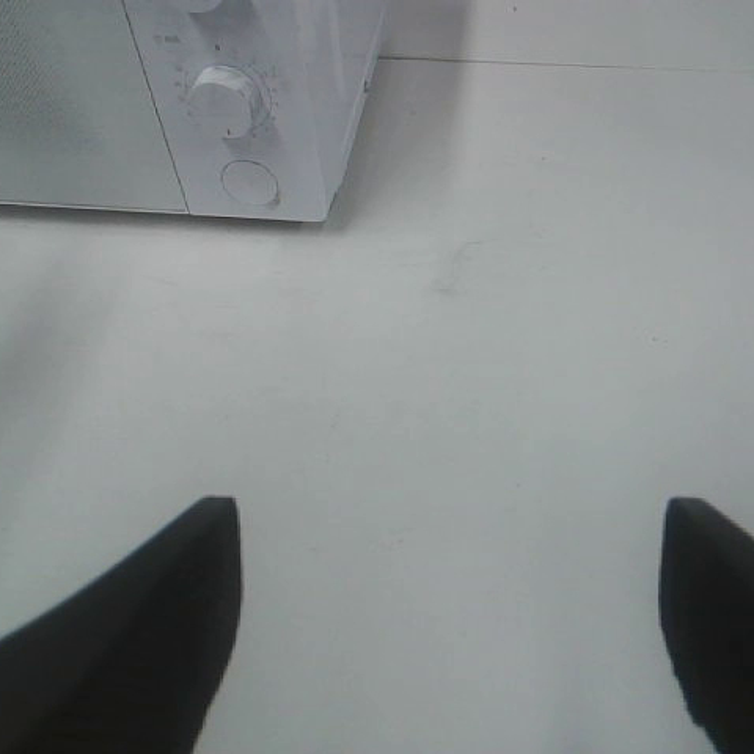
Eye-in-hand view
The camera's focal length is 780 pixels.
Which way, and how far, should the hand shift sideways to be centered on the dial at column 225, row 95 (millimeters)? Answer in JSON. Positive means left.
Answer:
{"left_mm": 120}
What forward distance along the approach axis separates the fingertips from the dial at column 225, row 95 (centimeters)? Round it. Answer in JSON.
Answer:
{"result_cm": 36}
